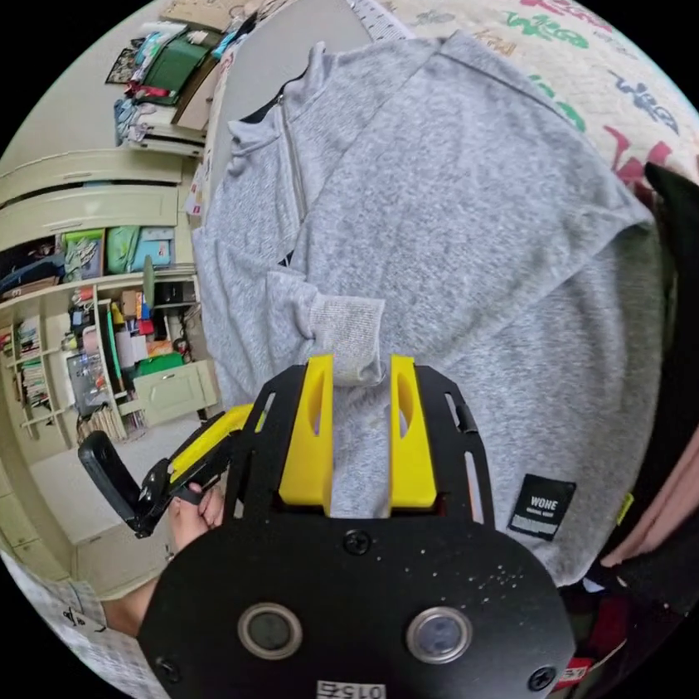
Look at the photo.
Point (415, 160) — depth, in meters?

About 0.15 m from the camera.

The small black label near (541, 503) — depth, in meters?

About 0.13 m from the camera.

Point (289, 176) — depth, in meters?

About 0.23 m from the camera.

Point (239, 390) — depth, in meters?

About 0.38 m from the camera.

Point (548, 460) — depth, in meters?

About 0.13 m from the camera.

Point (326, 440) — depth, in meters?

About 0.07 m from the camera.

